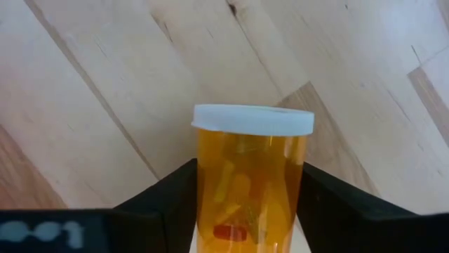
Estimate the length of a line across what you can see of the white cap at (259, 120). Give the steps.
Real size: about 4.0 cm
Edge pixels: (193, 116), (313, 124)
Size in the image = sqrt((313 - 193)^2 + (124 - 116)^2) = 120 px
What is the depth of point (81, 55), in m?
0.10
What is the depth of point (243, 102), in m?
0.11
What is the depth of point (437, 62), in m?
0.12
